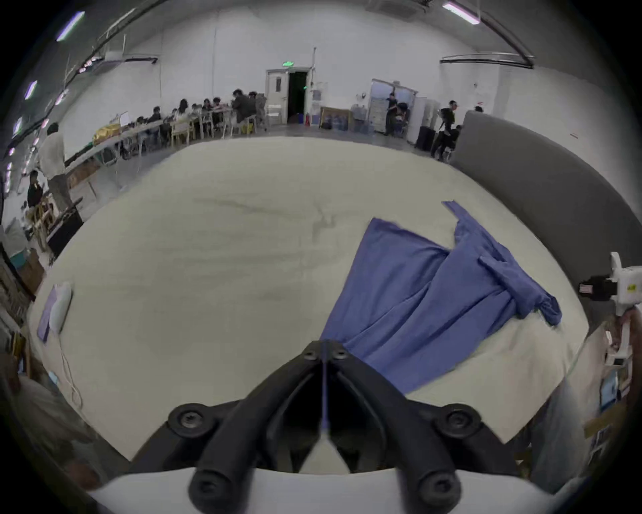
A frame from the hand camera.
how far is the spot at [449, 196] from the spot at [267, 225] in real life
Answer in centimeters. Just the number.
70.3
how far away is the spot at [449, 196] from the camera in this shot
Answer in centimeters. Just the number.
63.3
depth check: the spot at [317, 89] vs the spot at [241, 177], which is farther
spot at [317, 89]
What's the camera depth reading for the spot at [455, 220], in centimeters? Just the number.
48.4
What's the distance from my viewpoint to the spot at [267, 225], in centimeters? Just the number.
36.8
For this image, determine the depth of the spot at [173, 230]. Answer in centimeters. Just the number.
33.7
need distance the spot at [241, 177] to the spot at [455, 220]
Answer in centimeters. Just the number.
69.2
